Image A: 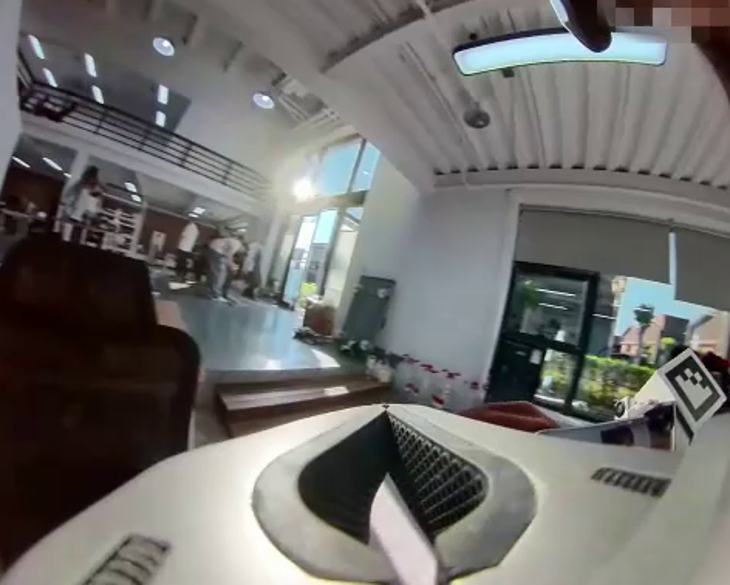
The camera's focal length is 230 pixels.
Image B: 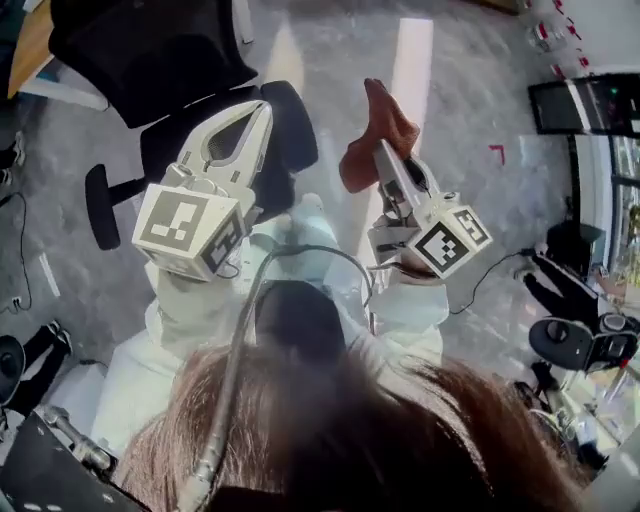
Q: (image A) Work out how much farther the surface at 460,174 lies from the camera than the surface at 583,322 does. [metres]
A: About 0.94 m.
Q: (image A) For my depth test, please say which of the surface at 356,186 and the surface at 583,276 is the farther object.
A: The surface at 356,186.
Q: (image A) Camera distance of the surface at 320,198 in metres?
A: About 5.70 m.
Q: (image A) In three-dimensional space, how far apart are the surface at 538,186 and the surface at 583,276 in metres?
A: About 1.15 m.
